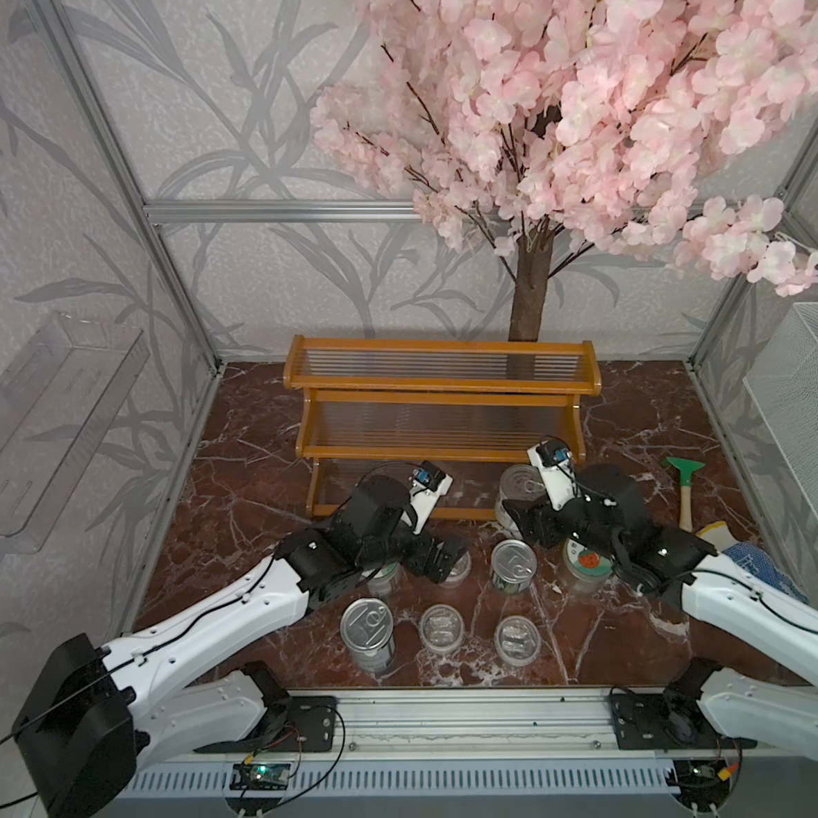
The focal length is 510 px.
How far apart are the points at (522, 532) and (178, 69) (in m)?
0.882
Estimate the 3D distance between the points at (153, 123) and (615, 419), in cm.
104.2
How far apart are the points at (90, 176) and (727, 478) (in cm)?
129.0
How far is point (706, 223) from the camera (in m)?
0.518
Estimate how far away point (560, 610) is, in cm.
86.1
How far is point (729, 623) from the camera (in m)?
0.521
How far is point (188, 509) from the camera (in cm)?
98.3
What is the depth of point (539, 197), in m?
0.625
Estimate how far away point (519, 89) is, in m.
0.510
